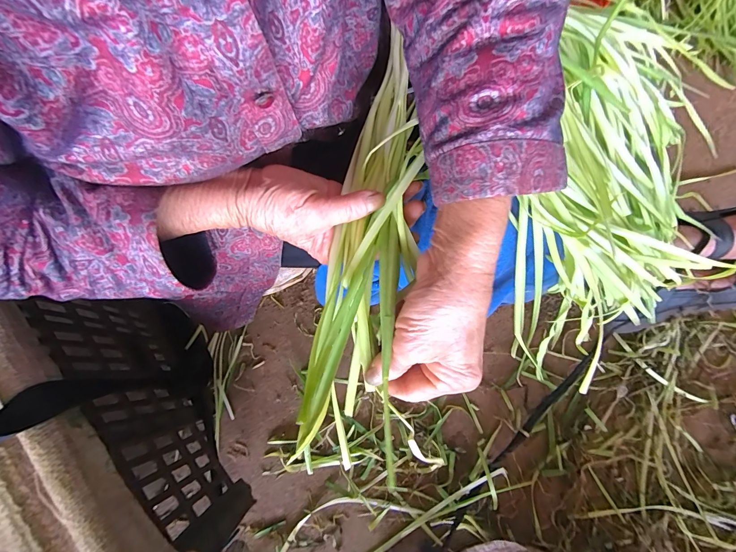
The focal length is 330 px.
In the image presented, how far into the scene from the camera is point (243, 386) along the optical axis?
0.52 meters

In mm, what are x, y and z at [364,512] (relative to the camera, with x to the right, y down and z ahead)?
(-5, 339, 475)

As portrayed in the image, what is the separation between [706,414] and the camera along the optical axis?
521mm

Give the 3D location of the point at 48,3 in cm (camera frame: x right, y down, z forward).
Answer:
(-11.1, -9.4, 11.5)

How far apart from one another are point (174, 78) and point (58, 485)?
27.4 centimetres

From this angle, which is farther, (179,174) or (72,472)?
(72,472)

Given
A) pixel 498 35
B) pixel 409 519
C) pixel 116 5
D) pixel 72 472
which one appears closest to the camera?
pixel 116 5

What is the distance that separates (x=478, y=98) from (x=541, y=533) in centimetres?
57.2

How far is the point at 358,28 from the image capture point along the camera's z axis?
0.811 ft

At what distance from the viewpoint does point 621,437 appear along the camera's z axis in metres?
0.51

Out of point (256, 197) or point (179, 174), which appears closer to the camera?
point (179, 174)

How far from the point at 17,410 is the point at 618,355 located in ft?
2.41

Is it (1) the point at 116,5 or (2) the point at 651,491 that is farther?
(2) the point at 651,491

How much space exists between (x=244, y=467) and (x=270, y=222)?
16.64 inches

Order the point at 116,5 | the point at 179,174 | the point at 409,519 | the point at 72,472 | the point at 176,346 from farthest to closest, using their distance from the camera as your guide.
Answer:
the point at 176,346
the point at 409,519
the point at 72,472
the point at 179,174
the point at 116,5

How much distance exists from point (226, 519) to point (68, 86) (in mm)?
398

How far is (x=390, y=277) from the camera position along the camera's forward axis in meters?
0.23

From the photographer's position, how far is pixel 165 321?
1.749 ft

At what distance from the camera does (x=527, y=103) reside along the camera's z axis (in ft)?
0.57

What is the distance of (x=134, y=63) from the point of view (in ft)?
0.46

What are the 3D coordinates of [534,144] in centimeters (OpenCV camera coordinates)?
(9.0, -7.1, 18.0)

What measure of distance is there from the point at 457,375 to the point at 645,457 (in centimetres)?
51.8

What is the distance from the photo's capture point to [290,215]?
231 mm
